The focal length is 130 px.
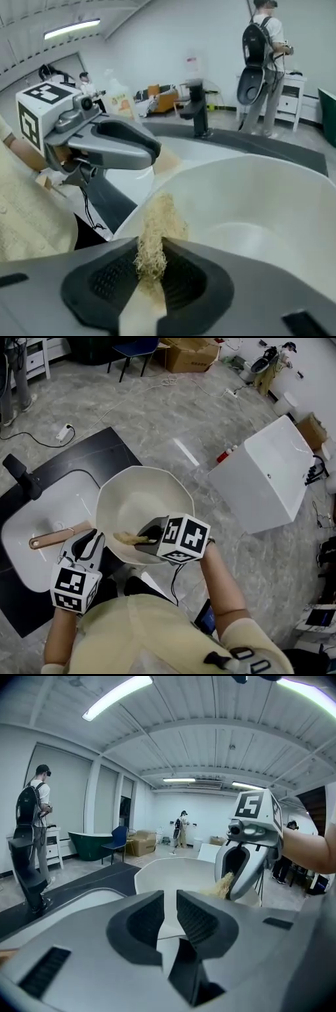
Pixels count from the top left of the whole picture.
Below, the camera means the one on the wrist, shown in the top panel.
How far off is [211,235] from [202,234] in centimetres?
1.7

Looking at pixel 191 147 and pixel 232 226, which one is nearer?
pixel 232 226

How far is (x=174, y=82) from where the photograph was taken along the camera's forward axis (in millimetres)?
2913

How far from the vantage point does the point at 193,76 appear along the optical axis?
2576 mm

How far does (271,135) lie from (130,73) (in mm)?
3949

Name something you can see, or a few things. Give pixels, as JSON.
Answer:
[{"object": "scrubber", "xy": [154, 234]}]

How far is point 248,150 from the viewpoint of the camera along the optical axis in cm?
37.3

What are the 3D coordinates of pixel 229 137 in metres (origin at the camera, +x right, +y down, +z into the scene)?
(0.210, -0.105, 0.433)

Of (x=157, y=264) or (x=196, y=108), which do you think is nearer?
(x=157, y=264)

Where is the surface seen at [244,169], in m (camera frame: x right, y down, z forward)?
(0.124, 0.002, 0.203)

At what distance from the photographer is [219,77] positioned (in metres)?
2.29

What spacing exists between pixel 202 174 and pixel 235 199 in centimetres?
7.6

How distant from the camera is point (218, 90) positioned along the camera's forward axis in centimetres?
246.2

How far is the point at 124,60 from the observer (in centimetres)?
325.3

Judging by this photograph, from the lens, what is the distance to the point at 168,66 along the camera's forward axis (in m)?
2.73

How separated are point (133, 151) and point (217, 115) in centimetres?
284.6

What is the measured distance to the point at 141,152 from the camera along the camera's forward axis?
0.12m
